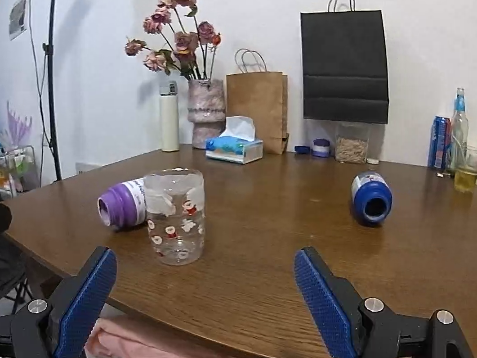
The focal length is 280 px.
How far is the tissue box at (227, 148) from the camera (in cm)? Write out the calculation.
Physical size ≈ 16.1 cm
Endpoints: (206, 147), (262, 152)
Size in pixels = sqrt((262 - 206)^2 + (152 - 147)^2) = 56 px
Distance from the camera = focal length * physical size / size in pixels = 280 * 16.1 / 56 = 80.5 cm
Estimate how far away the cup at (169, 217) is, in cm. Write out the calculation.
Physical size ≈ 5.8 cm
Endpoints: (147, 219), (204, 214)
Size in pixels = sqrt((204 - 147)^2 + (219 - 214)^2) = 57 px
Distance from the camera = focal length * physical size / size in pixels = 280 * 5.8 / 57 = 28.5 cm
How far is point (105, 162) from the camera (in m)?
1.376
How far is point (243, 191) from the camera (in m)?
0.518
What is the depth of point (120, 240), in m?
0.344
